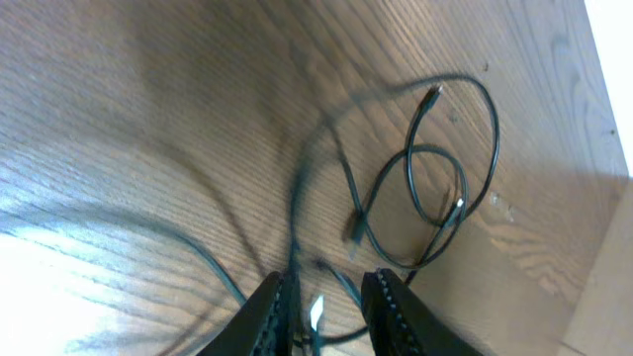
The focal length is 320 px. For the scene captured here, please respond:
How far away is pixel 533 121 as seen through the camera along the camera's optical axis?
426mm

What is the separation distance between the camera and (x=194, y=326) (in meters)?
0.204

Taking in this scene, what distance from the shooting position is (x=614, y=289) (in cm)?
66.4

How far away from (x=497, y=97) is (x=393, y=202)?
0.619 feet

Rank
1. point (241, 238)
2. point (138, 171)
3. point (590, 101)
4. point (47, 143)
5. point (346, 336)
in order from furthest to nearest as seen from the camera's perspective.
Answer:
point (590, 101)
point (346, 336)
point (241, 238)
point (138, 171)
point (47, 143)

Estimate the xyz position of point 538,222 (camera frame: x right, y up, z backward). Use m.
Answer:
(0.345, -0.069, -0.502)

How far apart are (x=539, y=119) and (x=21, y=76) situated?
524mm

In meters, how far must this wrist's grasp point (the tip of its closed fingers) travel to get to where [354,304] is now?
0.211

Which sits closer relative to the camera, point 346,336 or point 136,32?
point 136,32

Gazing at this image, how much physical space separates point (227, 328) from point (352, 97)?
20.5cm

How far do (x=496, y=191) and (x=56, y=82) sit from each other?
43.0 centimetres

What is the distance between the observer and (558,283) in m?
0.619

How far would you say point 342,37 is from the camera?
0.227 meters

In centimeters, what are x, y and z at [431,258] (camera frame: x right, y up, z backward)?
(12.1, -8.5, -34.5)

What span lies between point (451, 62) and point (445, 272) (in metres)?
0.229

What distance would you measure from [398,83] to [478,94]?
0.413ft

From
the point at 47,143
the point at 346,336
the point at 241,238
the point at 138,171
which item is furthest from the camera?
the point at 346,336

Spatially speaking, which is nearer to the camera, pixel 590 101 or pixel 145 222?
pixel 145 222

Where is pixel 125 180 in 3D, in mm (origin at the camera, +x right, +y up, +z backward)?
(-101, -1, -166)

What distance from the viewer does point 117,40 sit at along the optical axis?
6.01 inches

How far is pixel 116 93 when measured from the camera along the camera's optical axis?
0.513ft

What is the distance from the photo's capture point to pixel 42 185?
5.78 inches

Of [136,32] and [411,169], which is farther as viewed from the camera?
[411,169]

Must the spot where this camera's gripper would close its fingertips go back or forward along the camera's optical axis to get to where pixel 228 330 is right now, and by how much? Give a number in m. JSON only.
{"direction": "back", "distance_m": 0.033}

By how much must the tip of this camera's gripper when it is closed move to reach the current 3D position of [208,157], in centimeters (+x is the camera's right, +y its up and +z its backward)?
(-6.5, 4.6, -9.3)

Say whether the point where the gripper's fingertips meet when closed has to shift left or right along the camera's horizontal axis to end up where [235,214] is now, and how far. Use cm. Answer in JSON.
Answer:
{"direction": "left", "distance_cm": 5.3}

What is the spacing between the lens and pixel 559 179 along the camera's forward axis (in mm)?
521
